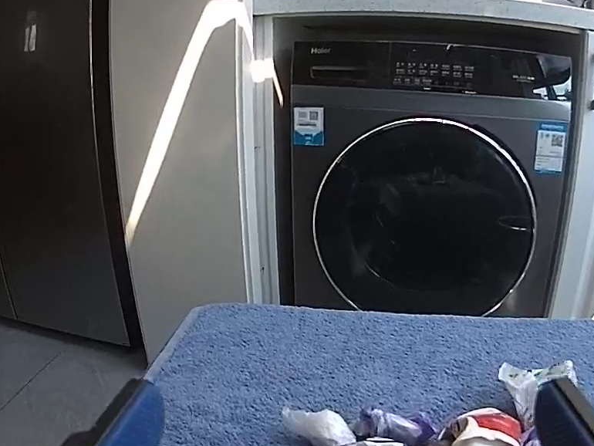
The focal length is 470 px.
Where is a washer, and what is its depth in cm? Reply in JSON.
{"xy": [427, 160], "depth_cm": 94.0}
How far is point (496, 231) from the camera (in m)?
0.970
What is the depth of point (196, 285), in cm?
106.7
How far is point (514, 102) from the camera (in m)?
0.886
